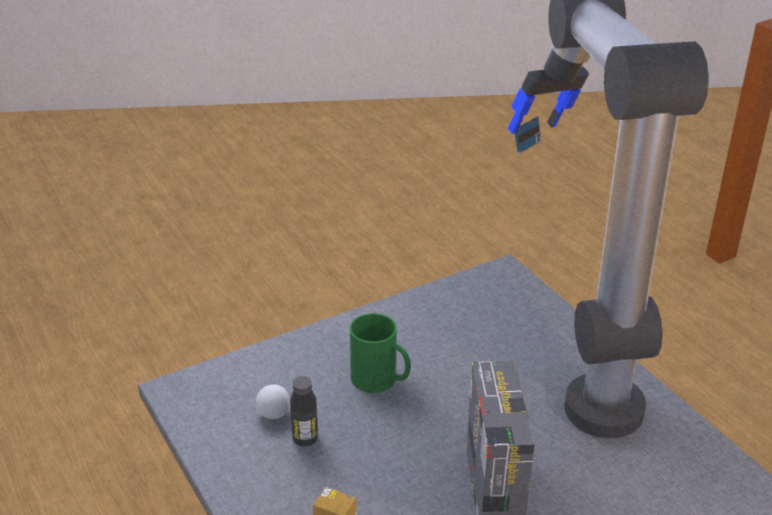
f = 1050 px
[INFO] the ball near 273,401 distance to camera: 1.71 m
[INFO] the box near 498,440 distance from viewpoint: 1.45 m
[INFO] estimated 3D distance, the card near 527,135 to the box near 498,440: 0.79 m
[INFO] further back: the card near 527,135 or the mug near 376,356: The card
